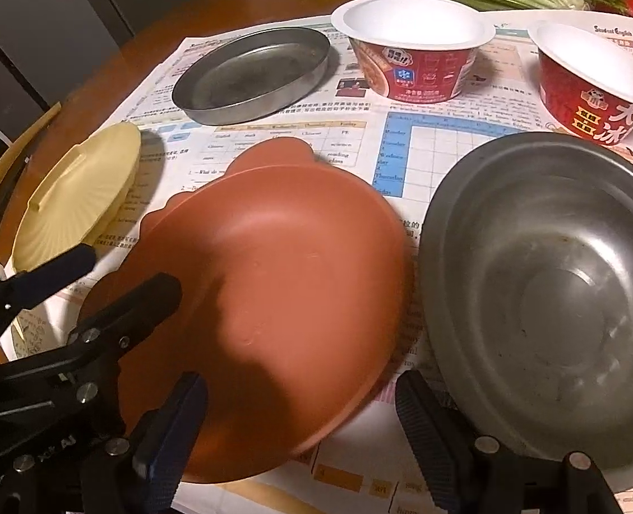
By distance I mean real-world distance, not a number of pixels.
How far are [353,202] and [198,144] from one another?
0.482ft

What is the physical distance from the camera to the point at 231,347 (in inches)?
5.73

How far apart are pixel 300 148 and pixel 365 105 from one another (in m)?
0.077

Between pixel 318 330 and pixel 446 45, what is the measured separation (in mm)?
167

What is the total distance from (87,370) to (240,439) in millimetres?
66

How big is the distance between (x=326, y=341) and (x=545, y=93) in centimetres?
22.1

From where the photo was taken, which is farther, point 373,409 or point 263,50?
point 263,50

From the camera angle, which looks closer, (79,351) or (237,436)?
(79,351)

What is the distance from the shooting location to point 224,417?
5.07 inches

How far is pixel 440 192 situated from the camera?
0.400 feet

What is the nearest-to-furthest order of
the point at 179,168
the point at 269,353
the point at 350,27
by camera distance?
the point at 269,353, the point at 350,27, the point at 179,168

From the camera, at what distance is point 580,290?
0.127 metres

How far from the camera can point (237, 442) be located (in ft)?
0.388

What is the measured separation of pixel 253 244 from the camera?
16.9 cm

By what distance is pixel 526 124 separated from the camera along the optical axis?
183mm

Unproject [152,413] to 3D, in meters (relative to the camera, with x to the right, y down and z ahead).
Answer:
(-0.045, 0.042, 0.079)

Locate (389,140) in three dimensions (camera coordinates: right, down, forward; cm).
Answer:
(4.3, -6.9, 19.3)

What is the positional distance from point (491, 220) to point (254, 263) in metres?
0.109

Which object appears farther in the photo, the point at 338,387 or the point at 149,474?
the point at 338,387

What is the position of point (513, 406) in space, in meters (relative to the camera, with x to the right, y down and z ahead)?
(0.079, 0.057, 0.110)

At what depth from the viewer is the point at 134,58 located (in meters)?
0.421

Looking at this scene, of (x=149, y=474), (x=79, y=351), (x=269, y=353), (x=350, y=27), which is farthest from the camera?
(x=350, y=27)

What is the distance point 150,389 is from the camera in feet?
0.446
